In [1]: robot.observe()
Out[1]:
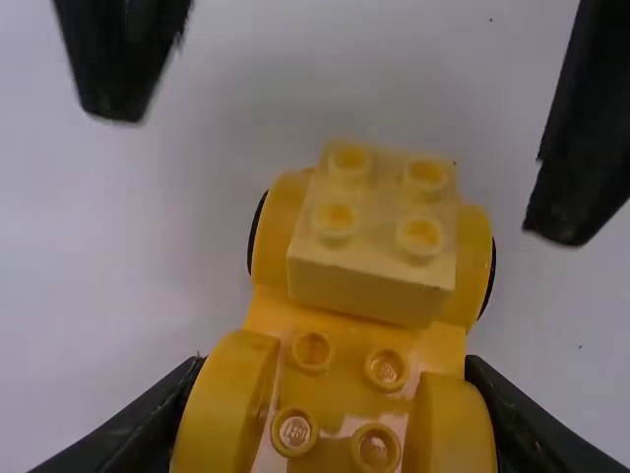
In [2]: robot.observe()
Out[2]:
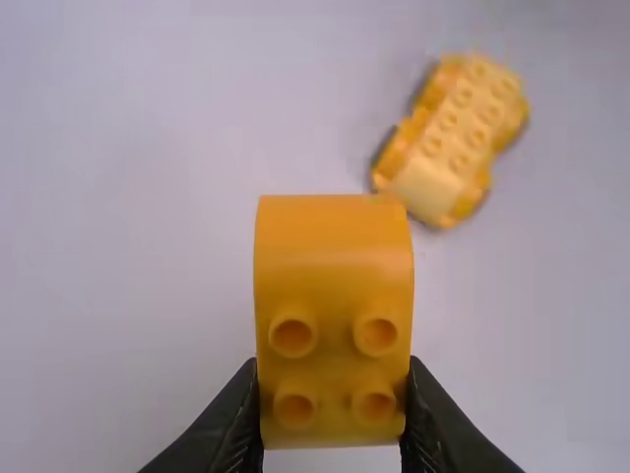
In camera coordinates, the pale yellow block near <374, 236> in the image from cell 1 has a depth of 2.9 inches.
